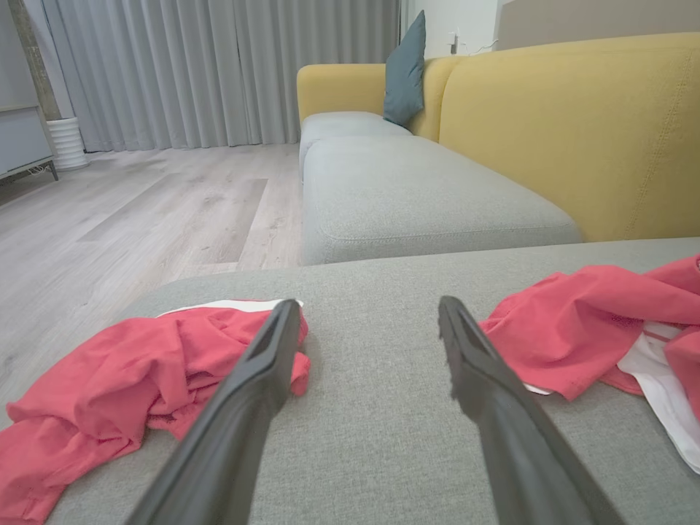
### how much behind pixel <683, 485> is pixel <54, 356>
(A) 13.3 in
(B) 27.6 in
(B) 27.6 in

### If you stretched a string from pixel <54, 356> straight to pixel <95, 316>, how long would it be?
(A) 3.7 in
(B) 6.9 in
(B) 6.9 in

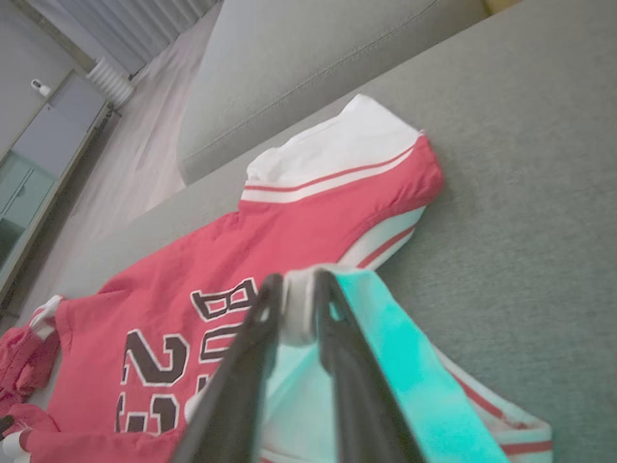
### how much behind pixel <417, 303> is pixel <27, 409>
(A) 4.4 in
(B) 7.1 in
(A) 4.4 in

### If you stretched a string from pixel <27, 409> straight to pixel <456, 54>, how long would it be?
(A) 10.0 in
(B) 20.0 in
(B) 20.0 in

